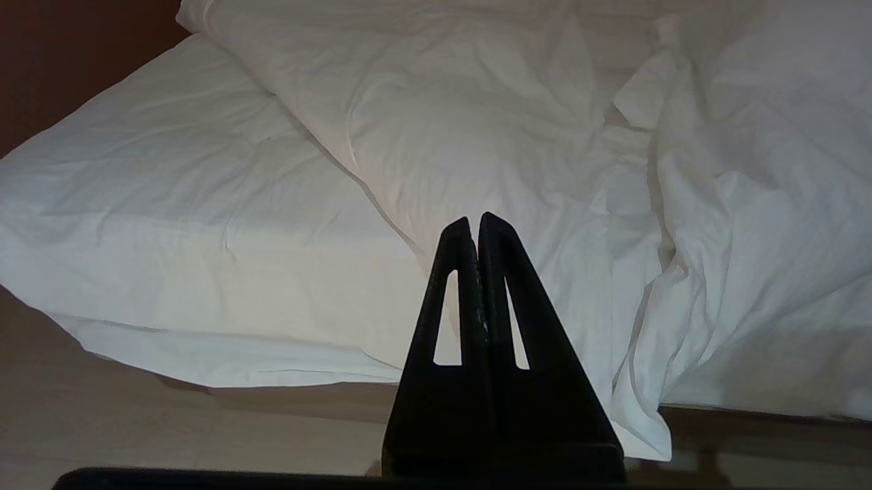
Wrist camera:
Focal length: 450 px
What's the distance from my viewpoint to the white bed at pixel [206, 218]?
509 mm
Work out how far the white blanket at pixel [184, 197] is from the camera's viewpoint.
524 mm
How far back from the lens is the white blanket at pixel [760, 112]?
452 mm
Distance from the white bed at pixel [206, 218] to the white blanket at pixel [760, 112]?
605 mm
